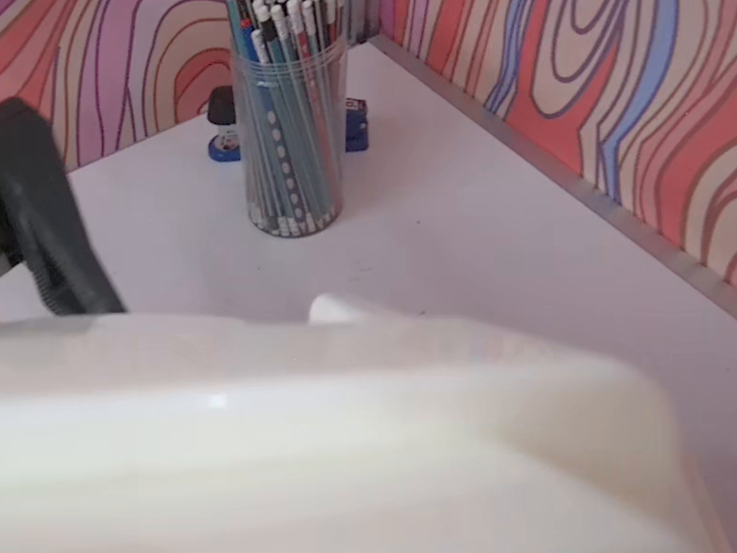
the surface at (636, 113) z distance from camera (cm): 55
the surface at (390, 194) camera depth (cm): 60
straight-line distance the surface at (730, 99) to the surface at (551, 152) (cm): 15
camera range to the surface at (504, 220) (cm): 58
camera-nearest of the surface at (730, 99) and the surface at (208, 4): surface at (730, 99)
